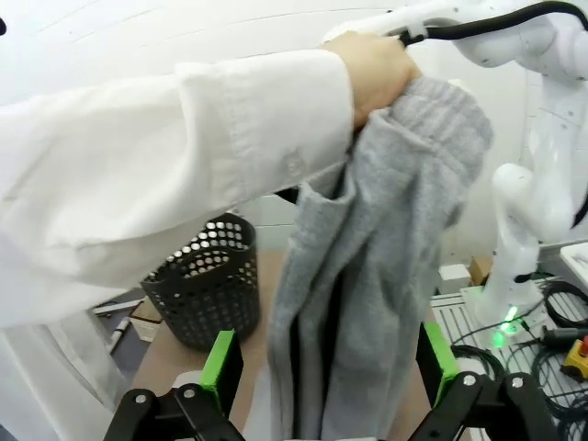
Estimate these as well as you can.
Query: What distance is the spot at <567, 187> from the camera at? In metres, please. Reply in plain English.
Result: From the viewpoint of this photo, the spot at <567, 187> is 0.45 metres away.
Query: Which is nearer to the camera, would you say: the spot at <247, 353> or the spot at <441, 288>? Reply in plain English.
Result: Between the spot at <247, 353> and the spot at <441, 288>, the one that comes first in depth is the spot at <247, 353>.
Query: How far is it from the spot at <482, 195> over to the spot at <247, 353>? In metres, please. Reply in plain English.
Result: Measured point to point, the spot at <482, 195> and the spot at <247, 353> are 1.69 metres apart.
Query: how much deeper in the frame is the spot at <482, 195> than the spot at <305, 26>
In metres, please. Reply in plain English.
Result: The depth gap between the spot at <305, 26> and the farther spot at <482, 195> is 0.24 metres.
